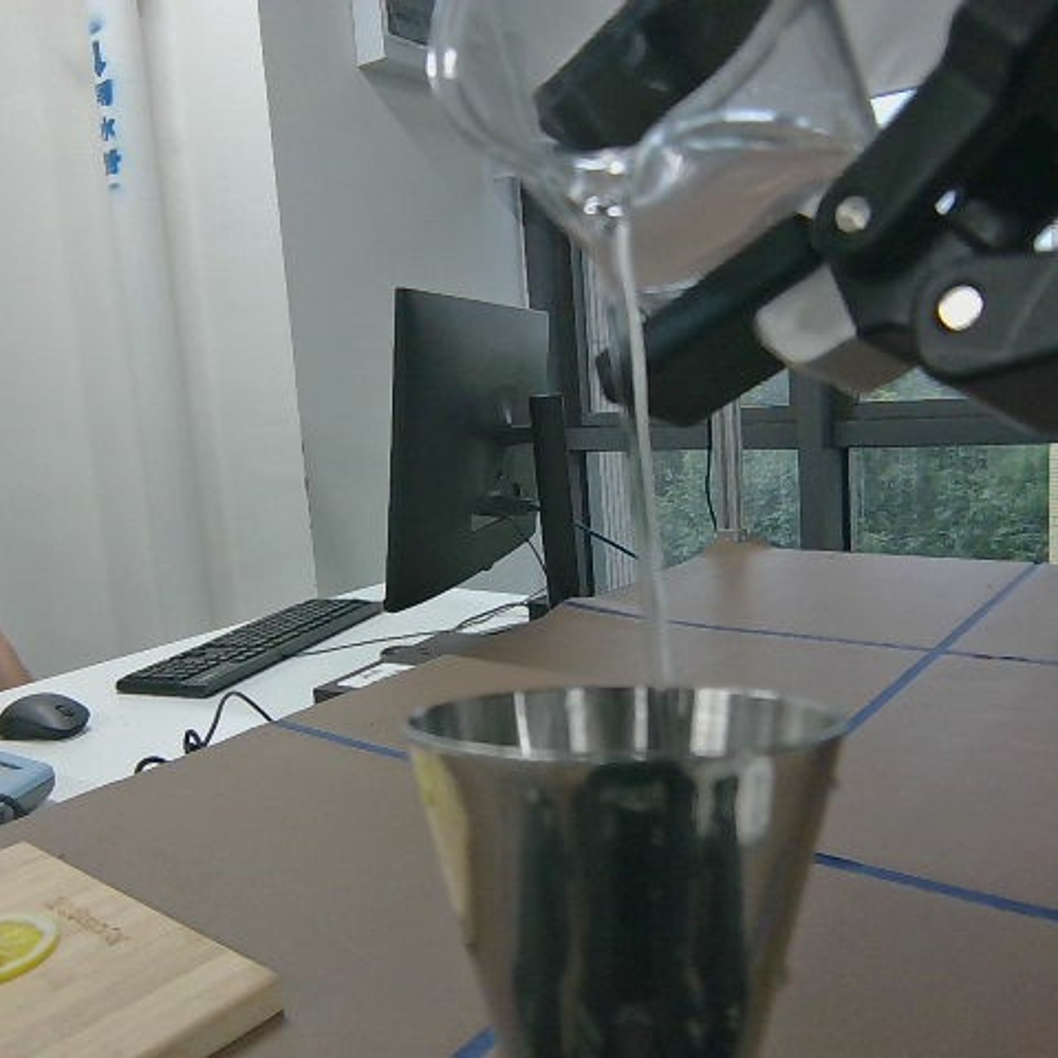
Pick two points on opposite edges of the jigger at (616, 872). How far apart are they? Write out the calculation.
True size ≈ 7.6 cm
Edge pixels: (444, 872), (805, 872)
Size in the image = 805 - 444 = 361 px
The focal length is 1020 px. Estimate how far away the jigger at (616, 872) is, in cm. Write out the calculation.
Depth = focal length × true size / size in the image = 1020 × 7.6 / 361 = 21.5 cm
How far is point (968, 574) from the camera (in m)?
1.168
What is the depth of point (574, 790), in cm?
19.6
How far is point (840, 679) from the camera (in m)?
0.826
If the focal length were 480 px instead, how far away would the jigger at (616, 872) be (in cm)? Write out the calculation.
Depth = focal length × true size / size in the image = 480 × 7.6 / 361 = 10.1 cm
